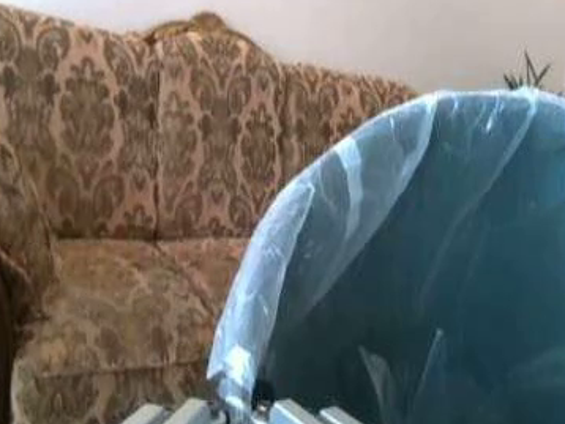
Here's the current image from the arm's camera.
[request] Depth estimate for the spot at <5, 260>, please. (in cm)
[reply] It's 101.9 centimetres away.
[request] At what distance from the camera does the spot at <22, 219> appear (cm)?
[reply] The spot at <22, 219> sits about 108.2 centimetres away.
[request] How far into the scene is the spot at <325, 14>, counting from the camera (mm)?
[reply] It's about 2395 millimetres away.
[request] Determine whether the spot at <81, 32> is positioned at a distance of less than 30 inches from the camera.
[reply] No.
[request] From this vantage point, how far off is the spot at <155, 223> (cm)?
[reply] It's roughly 171.7 centimetres from the lens.
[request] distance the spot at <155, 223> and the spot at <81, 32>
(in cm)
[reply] Estimated: 52.4 centimetres.
